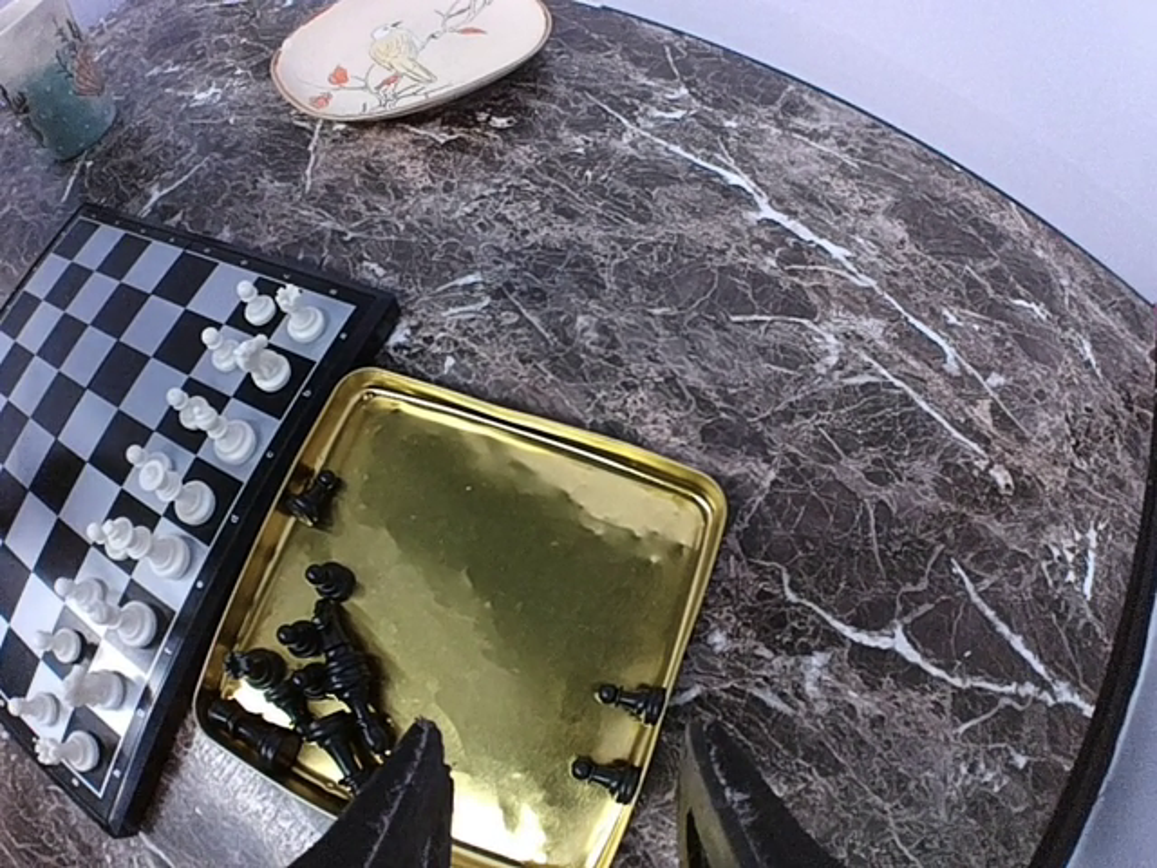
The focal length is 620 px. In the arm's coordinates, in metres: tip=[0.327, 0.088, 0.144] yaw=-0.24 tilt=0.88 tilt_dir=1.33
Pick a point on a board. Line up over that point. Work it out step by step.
Board: at (102, 326)
Spot straight below the gripper: (565, 725)
Error right in the picture: about -0.259 m
Error up in the picture: about 0.182 m
Picture right, in the arm's axes = (cos(yaw), sin(yaw)) = (cos(-0.24), sin(-0.24)) = (0.971, -0.238)
Picture up, in the arm's axes = (-sin(yaw), cos(yaw)) = (0.238, 0.971)
Move = error right * picture right + error up * picture up = -0.259 * (0.971, -0.238) + 0.182 * (0.238, 0.971) = (-0.208, 0.238) m
Target = tip + move = (0.327, 0.088) + (-0.208, 0.238) = (0.119, 0.326) m
Distance to move = sqrt((-0.208)^2 + 0.238^2) = 0.316 m
Already lined up (within 0.02 m)? 0.316 >= 0.02, so no
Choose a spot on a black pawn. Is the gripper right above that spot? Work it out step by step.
Black pawn: at (620, 778)
Spot straight below the gripper: (565, 725)
Error right in the picture: about 0.019 m
Error up in the picture: about -0.019 m
Picture right, in the arm's axes = (cos(yaw), sin(yaw)) = (cos(-0.24), sin(-0.24)) = (0.971, -0.238)
Picture up, in the arm's axes = (-sin(yaw), cos(yaw)) = (0.238, 0.971)
Move = error right * picture right + error up * picture up = 0.019 * (0.971, -0.238) + (-0.019) * (0.238, 0.971) = (0.014, -0.023) m
Target = tip + move = (0.327, 0.088) + (0.014, -0.023) = (0.341, 0.065) m
Distance to move = sqrt(0.014^2 + (-0.023)^2) = 0.027 m
Lined up (within 0.02 m)? 0.027 >= 0.02, so no
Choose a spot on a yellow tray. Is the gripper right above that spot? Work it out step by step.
Yellow tray: at (532, 556)
Spot straight below the gripper: (565, 725)
Error right in the picture: about -0.013 m
Error up in the picture: about 0.067 m
Picture right, in the arm's axes = (cos(yaw), sin(yaw)) = (cos(-0.24), sin(-0.24)) = (0.971, -0.238)
Picture up, in the arm's axes = (-sin(yaw), cos(yaw)) = (0.238, 0.971)
Move = error right * picture right + error up * picture up = -0.013 * (0.971, -0.238) + 0.067 * (0.238, 0.971) = (0.003, 0.068) m
Target = tip + move = (0.327, 0.088) + (0.003, 0.068) = (0.330, 0.156) m
Distance to move = sqrt(0.003^2 + 0.068^2) = 0.068 m
Lined up (within 0.02 m)? 0.068 >= 0.02, so no
